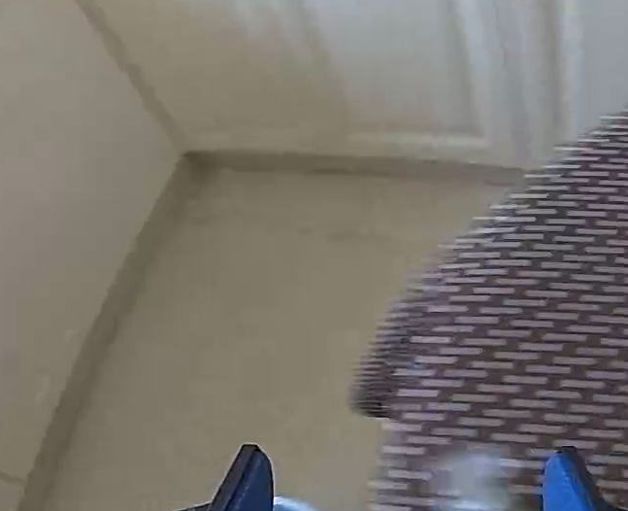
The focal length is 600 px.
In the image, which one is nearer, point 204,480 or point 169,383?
point 204,480

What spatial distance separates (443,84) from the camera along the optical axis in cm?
96.7

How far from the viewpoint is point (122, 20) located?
3.598 feet

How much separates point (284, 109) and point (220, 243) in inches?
13.22

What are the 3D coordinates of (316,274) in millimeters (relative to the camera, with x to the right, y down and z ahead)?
(6, 37, 1191)

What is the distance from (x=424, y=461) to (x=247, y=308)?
98.3 centimetres

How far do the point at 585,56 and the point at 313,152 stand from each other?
62.7 centimetres

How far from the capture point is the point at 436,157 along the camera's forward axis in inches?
44.94

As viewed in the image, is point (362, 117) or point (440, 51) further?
point (362, 117)

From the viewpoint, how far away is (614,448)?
21.1cm

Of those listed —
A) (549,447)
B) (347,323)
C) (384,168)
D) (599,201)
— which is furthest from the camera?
(384,168)

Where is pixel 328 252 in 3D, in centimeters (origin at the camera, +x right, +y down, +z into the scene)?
(2.9, -0.7, 121.2)

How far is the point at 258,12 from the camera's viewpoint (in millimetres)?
970

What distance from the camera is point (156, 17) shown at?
3.480 feet

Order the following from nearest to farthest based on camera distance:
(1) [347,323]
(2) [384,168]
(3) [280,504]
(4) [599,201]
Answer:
(4) [599,201] < (3) [280,504] < (1) [347,323] < (2) [384,168]

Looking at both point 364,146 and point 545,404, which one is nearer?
point 545,404

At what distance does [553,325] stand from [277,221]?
1077 millimetres

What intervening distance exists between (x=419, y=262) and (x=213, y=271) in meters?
0.452

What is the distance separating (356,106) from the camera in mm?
1099

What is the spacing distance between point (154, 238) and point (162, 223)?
40 millimetres

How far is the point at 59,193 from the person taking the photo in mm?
1100

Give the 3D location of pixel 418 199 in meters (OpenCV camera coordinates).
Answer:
(0.212, -0.115, 1.209)

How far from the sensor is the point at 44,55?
1.010 metres
